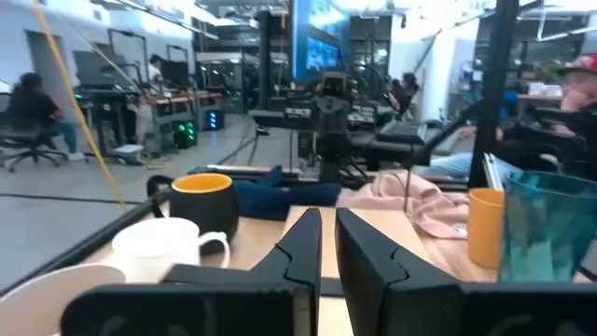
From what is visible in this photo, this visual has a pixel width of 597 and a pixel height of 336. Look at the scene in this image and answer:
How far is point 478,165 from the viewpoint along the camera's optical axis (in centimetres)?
73.9

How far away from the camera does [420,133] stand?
109.5cm

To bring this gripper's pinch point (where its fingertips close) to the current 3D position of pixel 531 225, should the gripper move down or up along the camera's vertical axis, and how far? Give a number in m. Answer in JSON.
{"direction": "down", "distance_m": 0.040}

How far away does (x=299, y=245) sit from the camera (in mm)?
75

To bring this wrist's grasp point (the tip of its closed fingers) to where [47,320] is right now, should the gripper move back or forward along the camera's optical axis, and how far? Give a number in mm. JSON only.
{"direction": "forward", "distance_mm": 120}

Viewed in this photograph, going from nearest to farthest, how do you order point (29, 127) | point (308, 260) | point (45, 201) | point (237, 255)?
1. point (308, 260)
2. point (237, 255)
3. point (45, 201)
4. point (29, 127)

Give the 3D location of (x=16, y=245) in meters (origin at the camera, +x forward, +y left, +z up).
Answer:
(2.148, 2.045, -0.533)

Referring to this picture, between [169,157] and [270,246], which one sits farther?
[169,157]

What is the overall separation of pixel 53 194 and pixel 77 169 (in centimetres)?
100.5

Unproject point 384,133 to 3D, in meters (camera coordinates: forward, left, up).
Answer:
(1.081, -0.300, 0.132)

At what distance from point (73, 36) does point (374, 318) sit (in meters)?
5.560

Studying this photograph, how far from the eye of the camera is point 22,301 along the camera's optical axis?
221 millimetres

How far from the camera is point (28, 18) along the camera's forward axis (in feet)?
13.663

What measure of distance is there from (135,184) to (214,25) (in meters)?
3.200

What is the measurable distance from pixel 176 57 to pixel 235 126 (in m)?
1.530

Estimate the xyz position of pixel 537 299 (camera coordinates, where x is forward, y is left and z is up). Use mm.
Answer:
(35, -28, -15)

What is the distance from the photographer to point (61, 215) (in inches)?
103.94

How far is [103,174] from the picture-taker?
3.762 metres

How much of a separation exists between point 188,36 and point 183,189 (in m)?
5.565

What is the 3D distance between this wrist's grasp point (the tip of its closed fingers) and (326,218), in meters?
0.395

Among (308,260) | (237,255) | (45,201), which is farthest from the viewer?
(45,201)

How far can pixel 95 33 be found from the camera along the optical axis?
171.86 inches

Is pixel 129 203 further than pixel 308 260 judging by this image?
Yes

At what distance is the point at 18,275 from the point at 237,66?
435.4cm

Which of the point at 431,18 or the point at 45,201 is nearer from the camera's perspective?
the point at 45,201

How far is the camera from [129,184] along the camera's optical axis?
11.367ft

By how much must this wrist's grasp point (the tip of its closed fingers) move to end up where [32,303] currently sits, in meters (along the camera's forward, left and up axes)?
(0.116, 0.212, -0.081)
